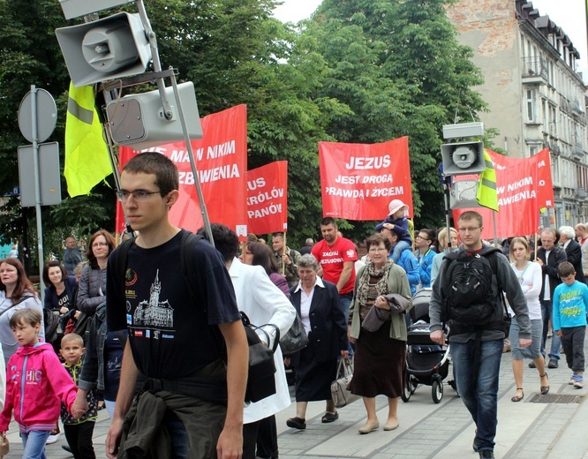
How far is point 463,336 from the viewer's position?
698 centimetres

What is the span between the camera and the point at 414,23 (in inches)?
1695

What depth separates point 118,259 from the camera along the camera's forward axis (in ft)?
12.3

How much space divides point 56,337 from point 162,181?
7340mm

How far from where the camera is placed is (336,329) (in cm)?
893

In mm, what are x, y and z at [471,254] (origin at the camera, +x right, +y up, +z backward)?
(1373, -195, -7004)

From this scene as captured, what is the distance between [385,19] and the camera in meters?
43.3

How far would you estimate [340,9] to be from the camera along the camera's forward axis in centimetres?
4441

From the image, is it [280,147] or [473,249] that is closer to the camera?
[473,249]

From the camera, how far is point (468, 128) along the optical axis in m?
12.4

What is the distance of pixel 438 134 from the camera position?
40.5 meters

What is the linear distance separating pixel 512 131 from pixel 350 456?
55.1 meters

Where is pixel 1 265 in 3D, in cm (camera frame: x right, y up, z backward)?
(-272, -33, -839)

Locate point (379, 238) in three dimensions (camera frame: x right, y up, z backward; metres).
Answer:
(0.82, -0.09, -8.73)

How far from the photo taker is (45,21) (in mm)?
25188

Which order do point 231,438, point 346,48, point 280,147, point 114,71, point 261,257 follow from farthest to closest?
point 346,48 > point 280,147 > point 261,257 > point 114,71 > point 231,438

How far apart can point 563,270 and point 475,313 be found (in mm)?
5019

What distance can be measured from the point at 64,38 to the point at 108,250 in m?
2.98

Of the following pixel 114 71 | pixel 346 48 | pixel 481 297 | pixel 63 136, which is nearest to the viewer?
pixel 114 71

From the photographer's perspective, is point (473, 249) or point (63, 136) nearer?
point (473, 249)

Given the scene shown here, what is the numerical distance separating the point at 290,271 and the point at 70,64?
346 inches

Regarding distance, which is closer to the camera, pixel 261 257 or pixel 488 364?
pixel 488 364

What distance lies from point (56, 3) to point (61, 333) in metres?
16.4
